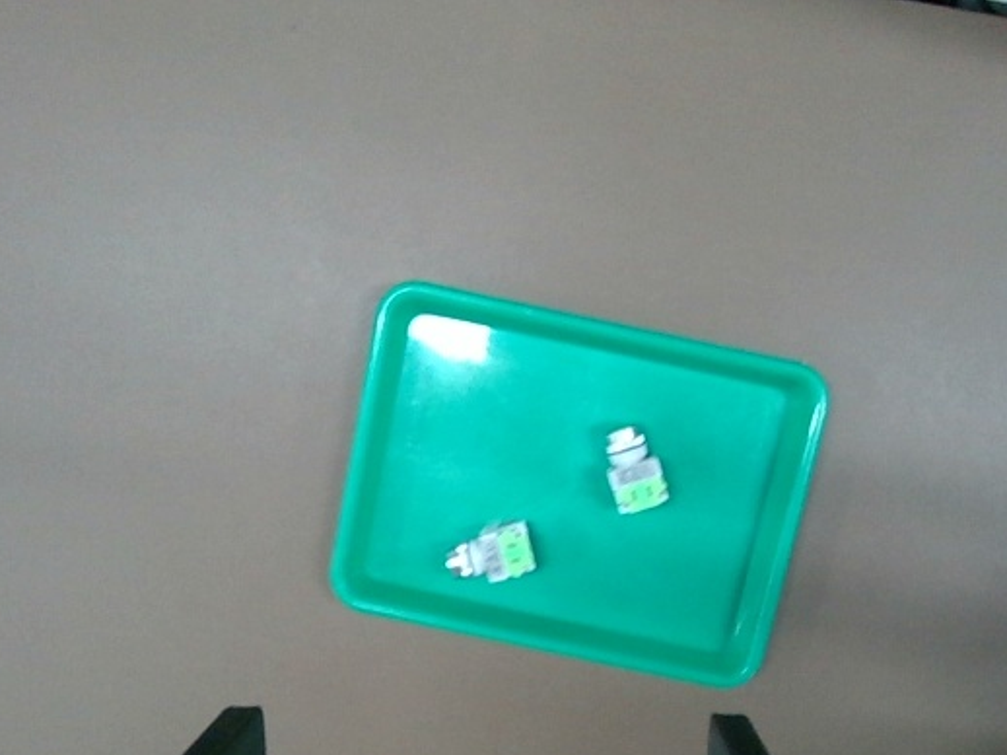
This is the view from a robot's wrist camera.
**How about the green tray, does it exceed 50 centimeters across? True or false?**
false

